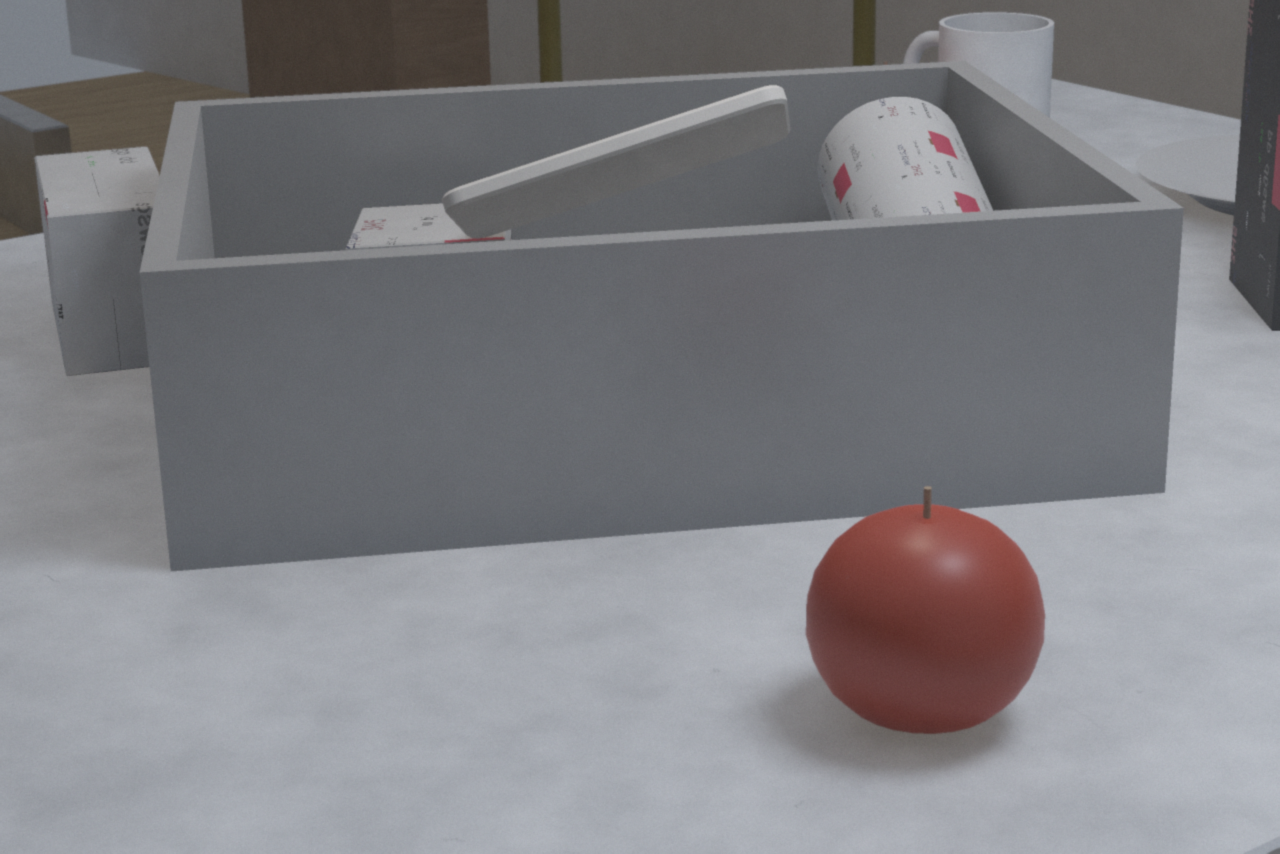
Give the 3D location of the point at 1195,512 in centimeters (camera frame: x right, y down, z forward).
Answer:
(22.2, 3.4, 89.4)

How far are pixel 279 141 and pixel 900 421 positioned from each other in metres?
0.379

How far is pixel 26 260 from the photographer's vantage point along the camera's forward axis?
127.4 centimetres

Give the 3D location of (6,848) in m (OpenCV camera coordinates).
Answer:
(-0.190, 0.127, 0.672)

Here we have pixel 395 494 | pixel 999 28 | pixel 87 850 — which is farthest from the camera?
pixel 999 28

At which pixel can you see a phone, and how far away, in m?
(620, 163), 0.932 m

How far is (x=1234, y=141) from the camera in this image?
1411 mm

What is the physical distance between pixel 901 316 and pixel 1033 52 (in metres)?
0.565

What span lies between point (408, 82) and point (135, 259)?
98.37 inches

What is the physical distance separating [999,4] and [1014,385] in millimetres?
2984

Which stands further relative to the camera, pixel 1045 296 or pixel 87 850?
pixel 1045 296

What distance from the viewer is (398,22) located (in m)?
3.484

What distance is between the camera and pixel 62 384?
3.511 feet

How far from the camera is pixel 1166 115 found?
155.8cm

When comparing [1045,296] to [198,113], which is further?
[198,113]

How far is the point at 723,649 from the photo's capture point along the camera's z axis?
0.787 metres

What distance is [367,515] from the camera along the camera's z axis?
0.865 meters

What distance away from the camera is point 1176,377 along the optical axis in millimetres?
1046
